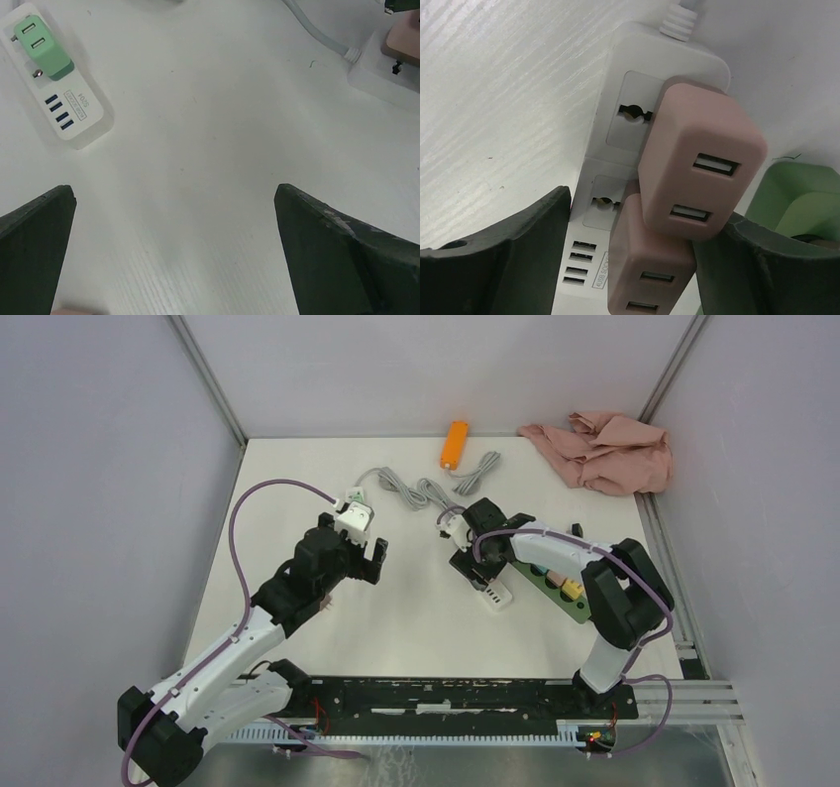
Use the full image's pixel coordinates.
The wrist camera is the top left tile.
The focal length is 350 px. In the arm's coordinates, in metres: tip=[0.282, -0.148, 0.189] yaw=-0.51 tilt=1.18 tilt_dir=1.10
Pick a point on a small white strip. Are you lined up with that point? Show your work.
Small white strip: pixel (85, 118)
Spot straight below the gripper: (196, 224)
Gap right in the image ≈ -0.098 m
Gap up in the image ≈ 0.093 m
Image right, in the arm's axes = (cos(yaw), sin(yaw)) = (cos(-0.51), sin(-0.51)) = (0.873, -0.488)
Image up, in the arm's axes = (-sin(yaw), cos(yaw)) = (0.488, 0.873)
Move = gap right * image right + gap up * image up = -0.098 * (0.873, -0.488) + 0.093 * (0.488, 0.873) = (-0.040, 0.129) m
New position = tip + move = (0.282, -0.148) + (-0.040, 0.129) = (0.242, -0.019) m
Distance to move = sqrt((-0.040)^2 + 0.129^2) = 0.135 m
Lined up (within 0.02 m)? 0.135 >= 0.02, so no
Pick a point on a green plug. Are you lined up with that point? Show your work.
Green plug: pixel (42, 45)
Spot straight below the gripper: (196, 224)
Gap right in the image ≈ -0.122 m
Gap up in the image ≈ 0.143 m
Image right, in the arm's axes = (cos(yaw), sin(yaw)) = (cos(-0.51), sin(-0.51)) = (0.873, -0.488)
Image up, in the arm's axes = (-sin(yaw), cos(yaw)) = (0.488, 0.873)
Move = gap right * image right + gap up * image up = -0.122 * (0.873, -0.488) + 0.143 * (0.488, 0.873) = (-0.037, 0.184) m
New position = tip + move = (0.282, -0.148) + (-0.037, 0.184) = (0.245, 0.036) m
Distance to move = sqrt((-0.037)^2 + 0.184^2) = 0.188 m
Lined up (within 0.02 m)? 0.188 >= 0.02, so no
